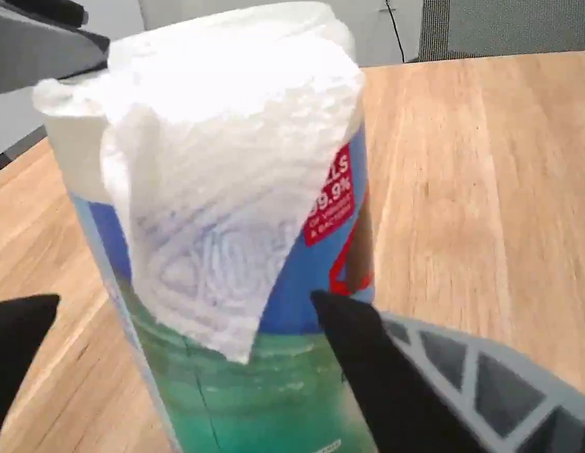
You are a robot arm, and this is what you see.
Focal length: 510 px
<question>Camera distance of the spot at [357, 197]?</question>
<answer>The spot at [357, 197] sits about 166 mm away.</answer>
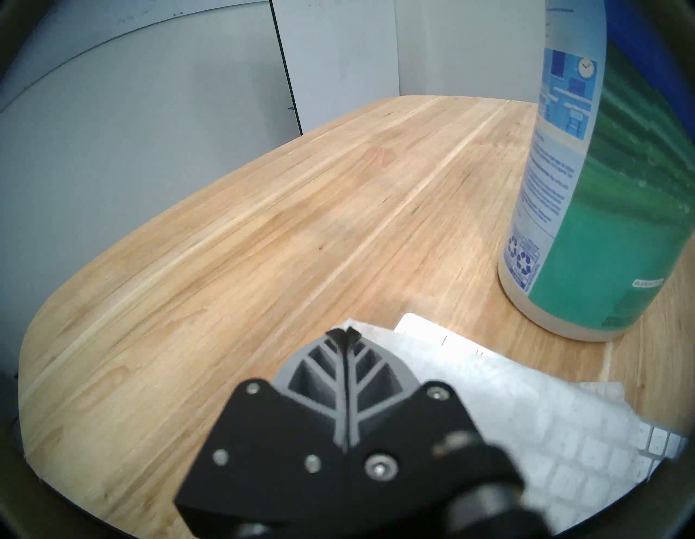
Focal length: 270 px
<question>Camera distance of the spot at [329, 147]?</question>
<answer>The spot at [329, 147] sits about 439 mm away.</answer>
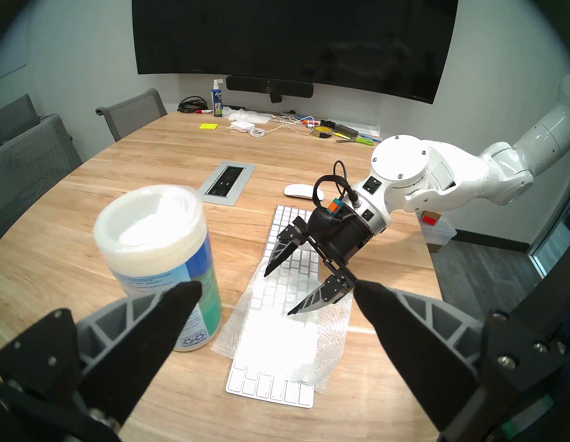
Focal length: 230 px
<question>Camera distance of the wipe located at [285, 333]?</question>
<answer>The wipe located at [285, 333] sits about 335 mm away.</answer>
